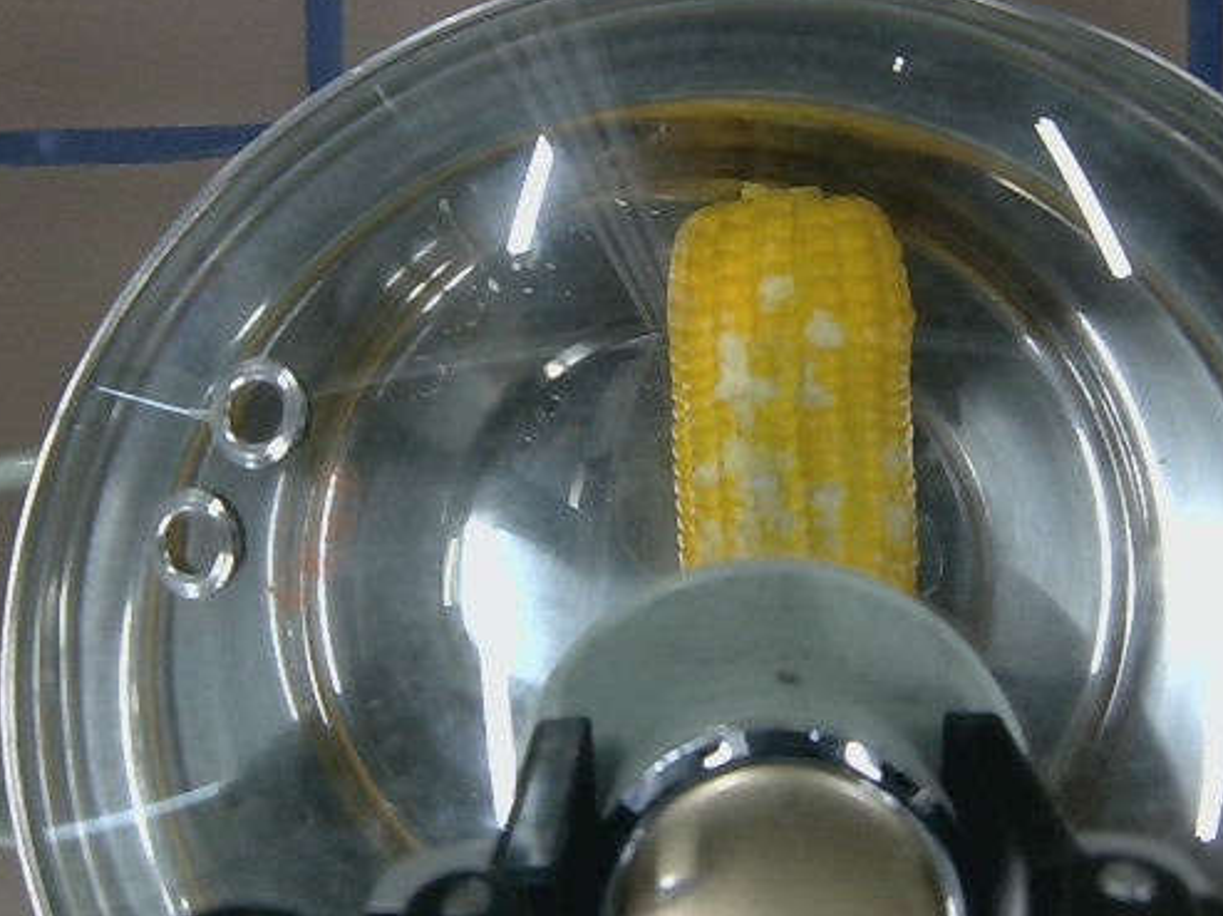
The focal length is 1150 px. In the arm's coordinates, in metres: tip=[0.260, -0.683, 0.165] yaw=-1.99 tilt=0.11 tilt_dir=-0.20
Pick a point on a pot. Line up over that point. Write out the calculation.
Pot: pixel (353, 472)
Where the gripper would land: (767, 786)
Offset right in the image ≈ -0.082 m
Offset up in the image ≈ 0.038 m
Image right, in the arm's axes = (cos(yaw), sin(yaw)) = (cos(-1.99), sin(-1.99)) = (-0.407, -0.913)
Image up, in the arm's axes = (-sin(yaw), cos(yaw)) = (0.913, -0.407)
Move = offset right × image right + offset up × image up = -0.082 × (-0.407, -0.913) + 0.038 × (0.913, -0.407) = (0.068, 0.059) m
Target = tip + move = (0.260, -0.683) + (0.068, 0.059) = (0.328, -0.624) m
Length of the move = √(0.068² + 0.059²) = 0.090 m
Lined up before the move (within 0.02 m)? 0.090 ≥ 0.02, so no
